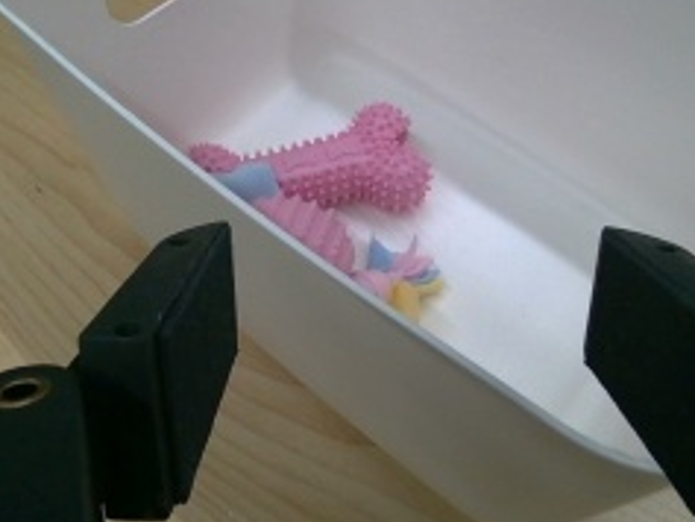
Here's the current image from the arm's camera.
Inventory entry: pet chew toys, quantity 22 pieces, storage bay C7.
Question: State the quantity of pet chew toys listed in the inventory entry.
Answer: The listed quantity is 22 pieces.

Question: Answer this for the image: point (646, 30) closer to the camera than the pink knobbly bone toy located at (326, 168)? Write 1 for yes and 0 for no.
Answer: 1

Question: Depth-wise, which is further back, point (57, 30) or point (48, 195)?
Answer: point (48, 195)

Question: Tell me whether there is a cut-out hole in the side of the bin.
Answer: Yes, there is a cut-out hole near the top of one side of the bin.

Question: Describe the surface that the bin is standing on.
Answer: The bin is standing on a light wood-grain surface.

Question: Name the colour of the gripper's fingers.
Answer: Black.

